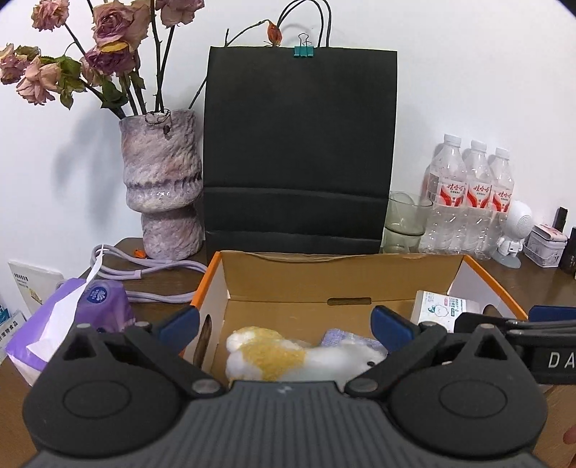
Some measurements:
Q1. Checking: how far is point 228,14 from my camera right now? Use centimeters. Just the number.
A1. 32.8

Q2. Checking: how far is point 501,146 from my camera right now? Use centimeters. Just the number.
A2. 38.4

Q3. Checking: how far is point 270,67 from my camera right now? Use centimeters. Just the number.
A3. 29.3

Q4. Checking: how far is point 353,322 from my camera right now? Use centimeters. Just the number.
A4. 30.1

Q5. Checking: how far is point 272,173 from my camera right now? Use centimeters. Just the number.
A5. 34.4

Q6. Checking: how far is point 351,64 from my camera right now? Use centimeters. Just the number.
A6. 27.8

